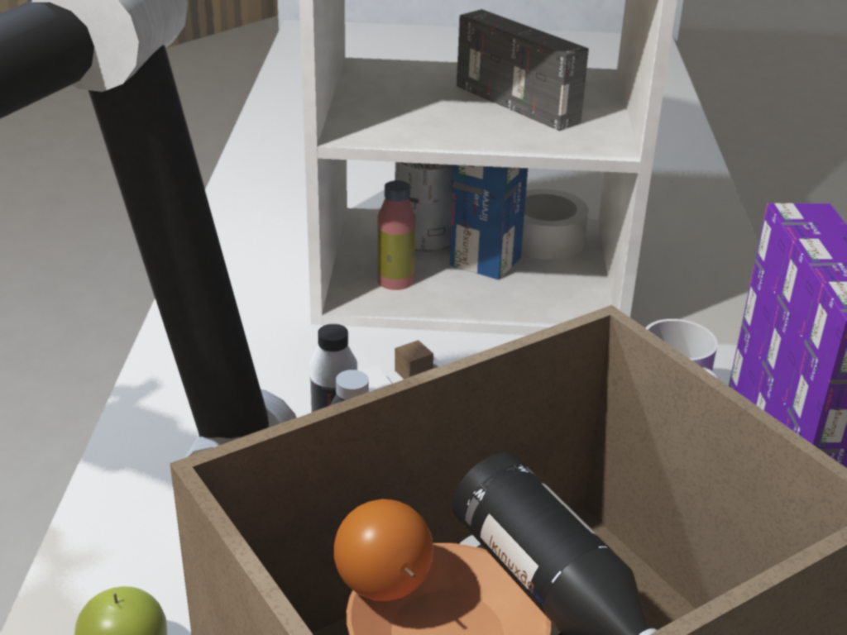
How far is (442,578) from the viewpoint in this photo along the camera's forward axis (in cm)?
83.2

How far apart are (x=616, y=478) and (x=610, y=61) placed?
1.258m

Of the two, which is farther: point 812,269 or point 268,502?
point 812,269

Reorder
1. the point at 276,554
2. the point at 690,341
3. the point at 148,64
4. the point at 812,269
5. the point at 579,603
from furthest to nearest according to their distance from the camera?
the point at 690,341, the point at 812,269, the point at 276,554, the point at 148,64, the point at 579,603

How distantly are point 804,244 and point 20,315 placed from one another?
221.3 centimetres

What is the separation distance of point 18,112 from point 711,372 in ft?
10.573

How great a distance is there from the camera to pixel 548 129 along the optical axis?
1261mm

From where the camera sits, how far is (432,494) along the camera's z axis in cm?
93.6

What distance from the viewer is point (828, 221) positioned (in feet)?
3.334

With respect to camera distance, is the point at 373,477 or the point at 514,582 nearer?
the point at 514,582

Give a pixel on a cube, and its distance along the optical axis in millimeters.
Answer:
[413,359], 1222 millimeters

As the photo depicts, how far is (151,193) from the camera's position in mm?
829

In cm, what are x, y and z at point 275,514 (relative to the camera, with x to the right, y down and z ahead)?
(-11.0, 14.7, 84.6)

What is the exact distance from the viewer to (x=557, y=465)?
3.332 ft

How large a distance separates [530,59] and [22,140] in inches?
108.56

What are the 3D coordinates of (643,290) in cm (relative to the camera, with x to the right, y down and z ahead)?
(27.4, -3.4, 141.3)

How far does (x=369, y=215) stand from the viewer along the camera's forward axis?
5.034 feet

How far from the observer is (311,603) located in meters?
0.918
